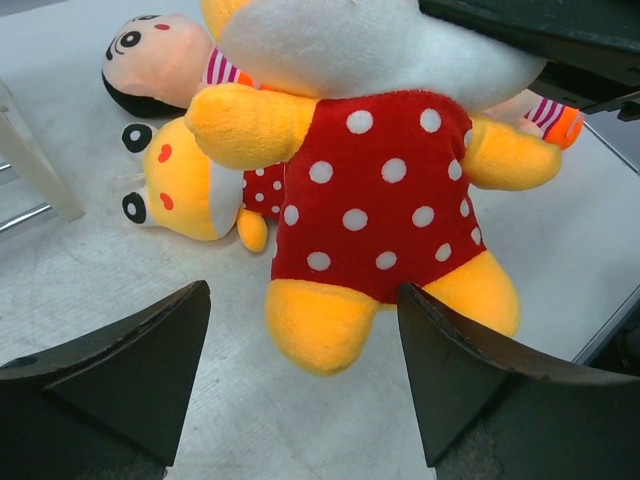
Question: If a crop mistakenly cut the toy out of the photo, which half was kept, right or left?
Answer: right

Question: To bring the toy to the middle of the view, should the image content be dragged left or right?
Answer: right

